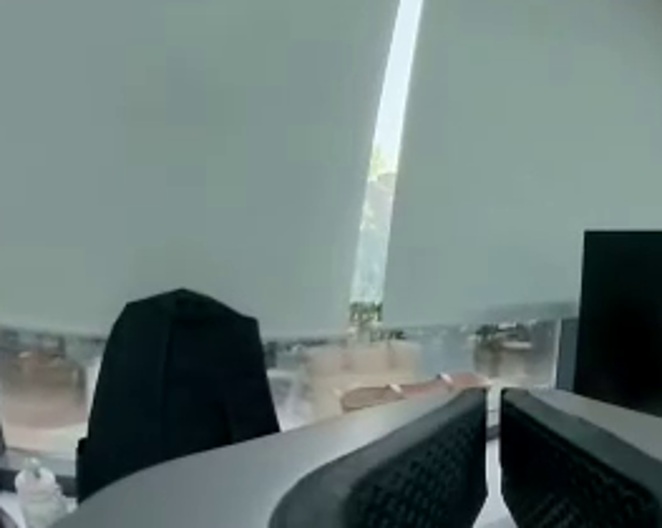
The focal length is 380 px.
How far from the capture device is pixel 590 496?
60mm

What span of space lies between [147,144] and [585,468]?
771mm

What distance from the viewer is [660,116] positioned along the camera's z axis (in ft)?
3.62

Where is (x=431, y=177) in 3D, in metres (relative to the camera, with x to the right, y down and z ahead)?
(0.219, -0.195, 0.823)

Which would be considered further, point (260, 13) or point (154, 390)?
point (260, 13)

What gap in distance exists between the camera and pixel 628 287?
0.57 metres

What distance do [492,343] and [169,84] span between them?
1.08 m

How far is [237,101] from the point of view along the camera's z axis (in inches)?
28.28

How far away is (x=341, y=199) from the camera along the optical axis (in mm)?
813

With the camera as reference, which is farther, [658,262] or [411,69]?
[411,69]

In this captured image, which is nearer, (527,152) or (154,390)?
(154,390)

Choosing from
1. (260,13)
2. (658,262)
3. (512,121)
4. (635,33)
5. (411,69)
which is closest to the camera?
(658,262)

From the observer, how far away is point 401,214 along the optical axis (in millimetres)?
814

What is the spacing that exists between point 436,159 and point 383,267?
0.28 meters

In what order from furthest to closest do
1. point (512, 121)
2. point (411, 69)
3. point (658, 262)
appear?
1. point (512, 121)
2. point (411, 69)
3. point (658, 262)

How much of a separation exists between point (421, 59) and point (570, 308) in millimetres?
843

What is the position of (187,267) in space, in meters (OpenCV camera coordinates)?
(-0.264, 0.010, 0.741)

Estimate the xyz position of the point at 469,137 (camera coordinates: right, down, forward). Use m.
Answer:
(0.320, -0.308, 0.840)

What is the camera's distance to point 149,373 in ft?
2.01

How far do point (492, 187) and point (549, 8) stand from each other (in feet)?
2.15

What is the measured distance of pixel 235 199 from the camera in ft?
2.46

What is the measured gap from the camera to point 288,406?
3.485 ft

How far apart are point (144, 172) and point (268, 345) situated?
400 millimetres
